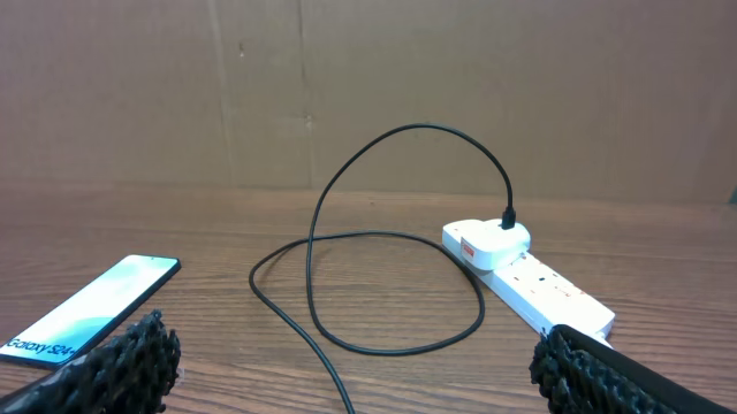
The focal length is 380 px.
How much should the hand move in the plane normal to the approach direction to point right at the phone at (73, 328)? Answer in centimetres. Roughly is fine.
Go 27 centimetres left and 18 centimetres down.
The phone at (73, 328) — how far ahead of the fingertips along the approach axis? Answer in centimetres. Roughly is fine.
I'd say 19 centimetres.
